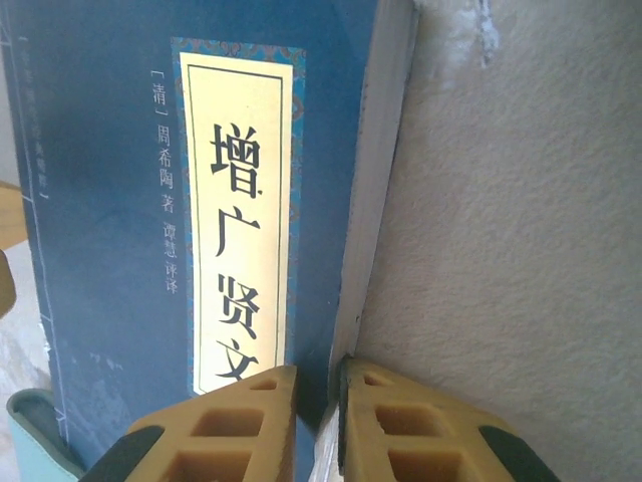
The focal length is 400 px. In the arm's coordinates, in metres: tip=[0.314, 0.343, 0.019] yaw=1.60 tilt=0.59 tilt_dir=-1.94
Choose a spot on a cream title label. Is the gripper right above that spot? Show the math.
Cream title label: pixel (239, 211)
Where the gripper would land: (321, 381)
Gap right in the picture ≈ -0.016 m
Gap up in the picture ≈ 0.041 m
Picture right, in the arm's axes = (cos(yaw), sin(yaw)) = (cos(1.60), sin(1.60)) = (-0.029, 1.000)
Picture up, in the arm's axes = (-sin(yaw), cos(yaw)) = (-1.000, -0.029)
Move = gap right · picture right + gap up · picture up = -0.016 · (-0.029, 1.000) + 0.041 · (-1.000, -0.029) = (-0.041, -0.017) m
Target = tip + move = (0.314, 0.343) + (-0.041, -0.017) = (0.273, 0.326) m
Length of the move = √((-0.041)² + (-0.017)²) = 0.044 m
Lined up (within 0.02 m)? 0.044 ≥ 0.02, so no
